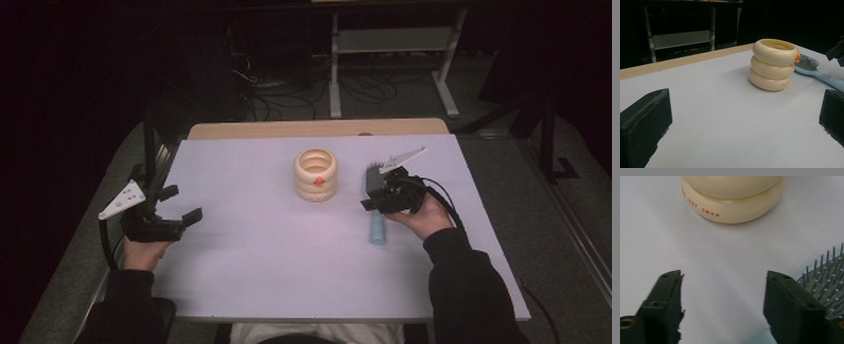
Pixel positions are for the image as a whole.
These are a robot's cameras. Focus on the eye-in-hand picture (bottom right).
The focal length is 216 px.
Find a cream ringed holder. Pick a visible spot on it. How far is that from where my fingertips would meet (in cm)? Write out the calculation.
Where the fingertips would meet: at (719, 283), depth ≈ 11.2 cm
Cream ringed holder: at (733, 187), depth ≈ 17.0 cm
Forward = object depth − fingertip depth = 17.0 − 11.2 = 5.8 cm
Right of the fingertips ≈ 1.6 cm
Down from the fingertips ≈ -7.3 cm
Distance = √(forward² + right² + down²) = √(5.8² + 1.6² + (-7.3)²) = 9.5 cm
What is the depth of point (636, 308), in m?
0.186
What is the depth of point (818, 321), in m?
0.070
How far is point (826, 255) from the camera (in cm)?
19.0
